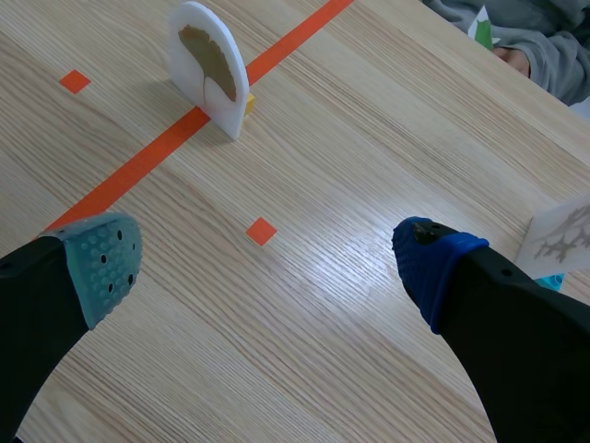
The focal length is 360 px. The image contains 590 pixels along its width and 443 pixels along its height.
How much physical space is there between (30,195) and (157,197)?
9.4 cm

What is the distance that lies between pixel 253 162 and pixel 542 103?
0.383m

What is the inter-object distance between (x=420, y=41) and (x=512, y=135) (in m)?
0.159

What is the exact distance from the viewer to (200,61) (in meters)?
0.291

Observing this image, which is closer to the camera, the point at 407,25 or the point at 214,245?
the point at 214,245

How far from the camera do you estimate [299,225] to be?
1.044 ft

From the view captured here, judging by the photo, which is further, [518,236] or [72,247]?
[518,236]

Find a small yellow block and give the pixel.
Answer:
(250, 100)

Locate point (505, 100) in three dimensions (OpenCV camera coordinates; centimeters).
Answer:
(25.4, -14.8, 44.0)

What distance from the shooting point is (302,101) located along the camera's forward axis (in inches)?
14.59

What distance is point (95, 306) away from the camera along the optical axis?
0.321ft

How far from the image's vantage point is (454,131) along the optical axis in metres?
0.402

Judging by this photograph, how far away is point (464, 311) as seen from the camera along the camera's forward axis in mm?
90

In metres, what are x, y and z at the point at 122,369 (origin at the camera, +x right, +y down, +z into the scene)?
(-0.124, 0.104, 0.248)

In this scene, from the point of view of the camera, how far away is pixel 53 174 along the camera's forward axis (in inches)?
11.28

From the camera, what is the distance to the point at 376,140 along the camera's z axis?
0.373m

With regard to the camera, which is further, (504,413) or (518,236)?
(518,236)

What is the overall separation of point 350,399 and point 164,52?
35.9cm
